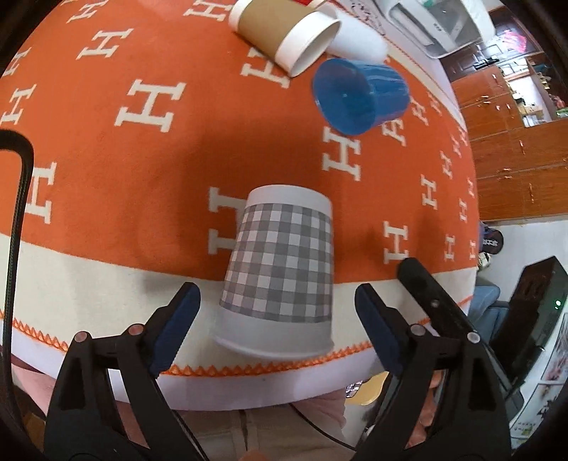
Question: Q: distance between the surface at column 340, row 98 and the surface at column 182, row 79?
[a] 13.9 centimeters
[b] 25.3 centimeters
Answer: a

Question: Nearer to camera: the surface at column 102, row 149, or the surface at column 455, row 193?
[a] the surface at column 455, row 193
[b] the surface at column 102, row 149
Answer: b

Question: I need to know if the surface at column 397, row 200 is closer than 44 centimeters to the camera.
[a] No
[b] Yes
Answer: b

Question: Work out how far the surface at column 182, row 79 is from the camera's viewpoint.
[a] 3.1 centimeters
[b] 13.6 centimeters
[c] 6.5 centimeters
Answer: b

